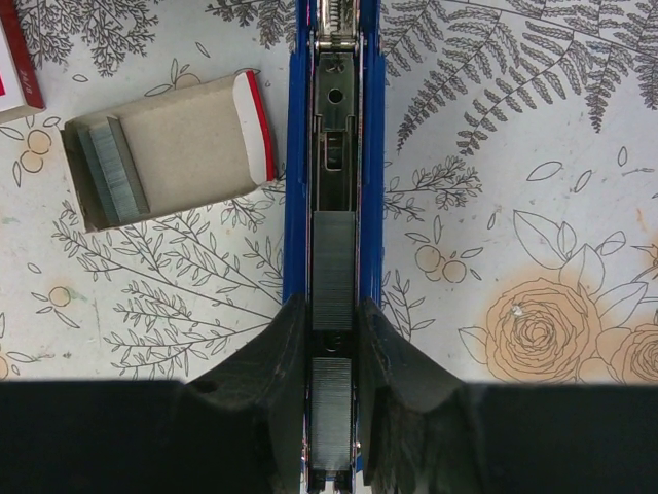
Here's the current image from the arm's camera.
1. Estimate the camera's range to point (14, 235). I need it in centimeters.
17.0 centimeters
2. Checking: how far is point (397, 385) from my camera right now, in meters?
0.076 meters
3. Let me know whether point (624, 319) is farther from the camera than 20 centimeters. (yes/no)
No
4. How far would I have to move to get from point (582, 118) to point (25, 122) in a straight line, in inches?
7.9 inches
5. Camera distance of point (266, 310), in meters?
0.164 meters
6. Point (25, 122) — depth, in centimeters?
16.6 centimeters
